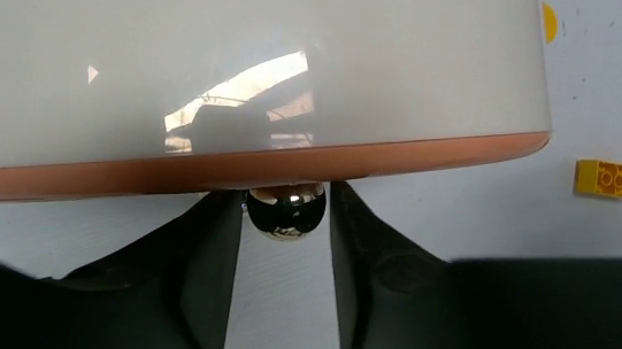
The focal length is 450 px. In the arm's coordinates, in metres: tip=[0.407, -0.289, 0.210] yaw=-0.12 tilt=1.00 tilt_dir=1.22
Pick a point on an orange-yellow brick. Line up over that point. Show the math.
Orange-yellow brick: at (597, 177)
Spot straight below the gripper: (284, 189)
Gap right in the picture: about 0.355 m
Gap up in the picture: about 0.001 m
Picture right, in the arm's axes = (cos(yaw), sin(yaw)) = (cos(-0.12), sin(-0.12)) = (0.993, -0.120)
Picture up, in the arm's axes = (-sin(yaw), cos(yaw)) = (0.120, 0.993)
Move = gap right * picture right + gap up * picture up = 0.355 * (0.993, -0.120) + 0.001 * (0.120, 0.993) = (0.353, -0.042) m
Target = tip + move = (0.407, -0.289) + (0.353, -0.042) = (0.760, -0.331) m
Length of the move = sqrt(0.353^2 + (-0.042)^2) = 0.355 m
Lined up before the move (within 0.02 m)? 0.355 >= 0.02, so no
